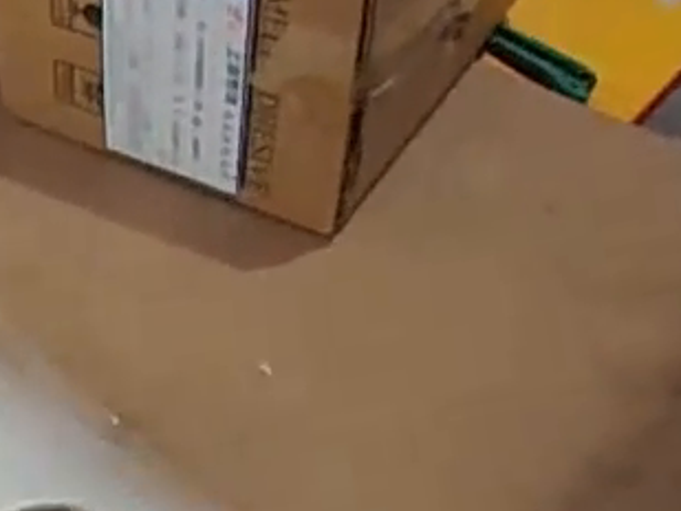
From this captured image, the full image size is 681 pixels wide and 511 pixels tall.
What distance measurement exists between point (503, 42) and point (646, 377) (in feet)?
1.13

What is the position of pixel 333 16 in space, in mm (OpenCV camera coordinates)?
(-5, -139, 722)

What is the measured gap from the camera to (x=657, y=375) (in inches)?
31.84

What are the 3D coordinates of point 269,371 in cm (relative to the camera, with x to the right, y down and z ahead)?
(-4.2, 6.6, 72.4)

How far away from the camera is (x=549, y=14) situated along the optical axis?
47.09 inches

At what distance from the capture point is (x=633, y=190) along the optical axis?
0.86 m

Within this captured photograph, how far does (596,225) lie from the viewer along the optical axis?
0.87 metres

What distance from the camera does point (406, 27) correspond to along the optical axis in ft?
2.52

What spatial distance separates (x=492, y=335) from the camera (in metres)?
0.91

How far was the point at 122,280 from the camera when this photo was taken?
74.8cm

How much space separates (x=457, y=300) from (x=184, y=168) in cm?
23.0

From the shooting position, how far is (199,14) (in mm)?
759

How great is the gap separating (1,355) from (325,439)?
7.28 inches

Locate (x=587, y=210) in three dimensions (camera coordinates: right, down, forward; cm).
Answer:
(16.2, -3.2, 88.0)

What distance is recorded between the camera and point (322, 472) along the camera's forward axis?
688 mm
